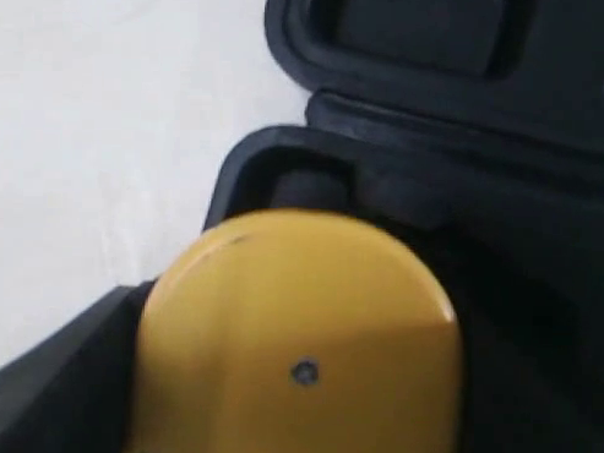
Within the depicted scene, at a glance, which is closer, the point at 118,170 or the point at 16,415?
the point at 16,415

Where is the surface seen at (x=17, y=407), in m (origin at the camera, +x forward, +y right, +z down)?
(0.076, -0.035, 0.022)

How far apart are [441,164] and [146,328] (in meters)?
0.063

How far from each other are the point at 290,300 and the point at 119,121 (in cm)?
8.0

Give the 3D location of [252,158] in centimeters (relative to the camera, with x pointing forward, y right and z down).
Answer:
(12.6, -1.0, -1.4)

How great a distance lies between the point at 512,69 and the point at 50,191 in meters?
0.116

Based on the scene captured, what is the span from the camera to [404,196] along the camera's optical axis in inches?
4.68

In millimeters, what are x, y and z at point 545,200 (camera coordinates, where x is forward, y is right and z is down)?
(114, 45, -5)

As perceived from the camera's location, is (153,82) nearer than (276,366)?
No

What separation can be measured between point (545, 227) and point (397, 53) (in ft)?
0.155

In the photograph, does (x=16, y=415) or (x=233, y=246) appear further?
(x=233, y=246)

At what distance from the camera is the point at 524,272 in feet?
0.381

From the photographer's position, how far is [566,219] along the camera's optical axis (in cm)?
11.3

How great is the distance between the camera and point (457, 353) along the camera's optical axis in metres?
0.103

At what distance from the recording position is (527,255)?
0.378 feet

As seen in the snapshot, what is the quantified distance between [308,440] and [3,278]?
0.339 feet

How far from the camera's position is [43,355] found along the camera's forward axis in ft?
0.292

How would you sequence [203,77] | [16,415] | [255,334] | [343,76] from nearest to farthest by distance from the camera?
[16,415] → [255,334] → [343,76] → [203,77]

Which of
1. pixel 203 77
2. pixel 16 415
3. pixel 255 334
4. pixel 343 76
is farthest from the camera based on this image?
pixel 203 77

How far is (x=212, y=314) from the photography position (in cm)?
10.2

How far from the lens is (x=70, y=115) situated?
0.511 feet

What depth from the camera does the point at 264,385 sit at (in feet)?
0.268

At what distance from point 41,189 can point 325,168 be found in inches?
3.14
